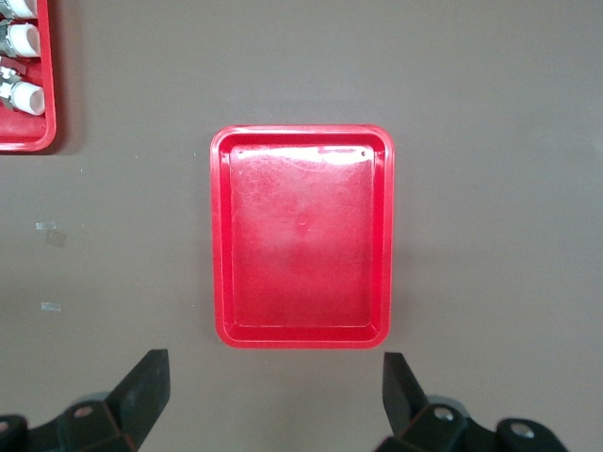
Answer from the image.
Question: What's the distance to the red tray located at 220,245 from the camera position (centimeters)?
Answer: 54 cm

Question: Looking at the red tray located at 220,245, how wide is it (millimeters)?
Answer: 265 mm

